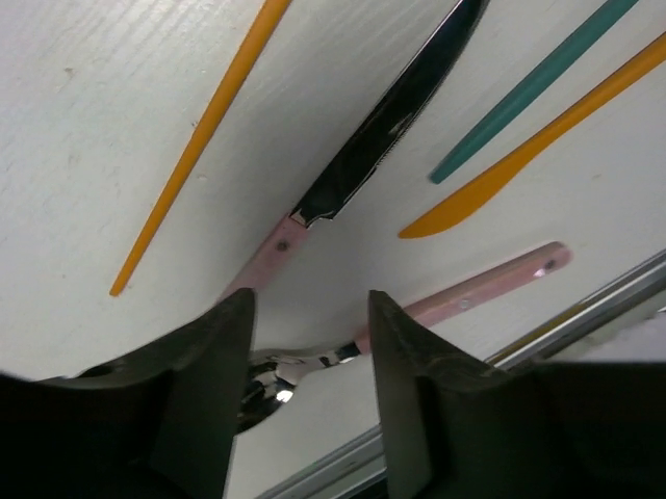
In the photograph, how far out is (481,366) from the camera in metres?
0.08

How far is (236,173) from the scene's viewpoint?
16.5 cm

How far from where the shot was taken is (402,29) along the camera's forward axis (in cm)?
14.4

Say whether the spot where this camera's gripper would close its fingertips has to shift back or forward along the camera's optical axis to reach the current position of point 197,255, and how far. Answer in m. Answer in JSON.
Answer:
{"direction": "forward", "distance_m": 0.033}

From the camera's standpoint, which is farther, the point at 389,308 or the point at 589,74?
the point at 589,74

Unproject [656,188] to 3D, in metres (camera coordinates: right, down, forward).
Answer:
(0.159, -0.031, 0.193)

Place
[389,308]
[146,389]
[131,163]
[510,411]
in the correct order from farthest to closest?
[131,163] > [389,308] > [146,389] > [510,411]

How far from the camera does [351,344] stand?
21.7 cm

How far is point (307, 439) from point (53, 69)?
0.24 metres

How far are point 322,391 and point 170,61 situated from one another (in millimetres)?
186

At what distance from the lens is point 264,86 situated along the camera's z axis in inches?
5.85

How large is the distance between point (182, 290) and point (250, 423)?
0.08 metres

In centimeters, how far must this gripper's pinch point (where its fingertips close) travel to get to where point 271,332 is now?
7.1

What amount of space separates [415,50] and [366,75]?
0.02 metres

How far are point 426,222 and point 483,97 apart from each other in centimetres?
5.7

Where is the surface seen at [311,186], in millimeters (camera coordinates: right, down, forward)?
(-6, -28, 172)

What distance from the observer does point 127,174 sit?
0.523ft

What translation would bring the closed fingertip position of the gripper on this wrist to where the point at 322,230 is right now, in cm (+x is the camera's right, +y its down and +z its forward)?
(0.4, -2.7, 3.4)

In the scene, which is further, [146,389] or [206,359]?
[206,359]

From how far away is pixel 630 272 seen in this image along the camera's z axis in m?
0.22

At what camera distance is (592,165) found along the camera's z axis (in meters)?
0.18

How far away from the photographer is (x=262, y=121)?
0.15m

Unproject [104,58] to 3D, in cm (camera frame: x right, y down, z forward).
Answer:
(-7.5, -6.6, 13.8)

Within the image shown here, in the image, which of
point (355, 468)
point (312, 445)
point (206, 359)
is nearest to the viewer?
point (206, 359)

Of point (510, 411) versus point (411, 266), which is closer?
point (510, 411)

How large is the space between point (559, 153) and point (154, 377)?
7.17 inches

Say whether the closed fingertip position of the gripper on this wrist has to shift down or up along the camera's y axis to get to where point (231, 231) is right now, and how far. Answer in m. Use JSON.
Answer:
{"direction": "up", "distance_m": 0.026}
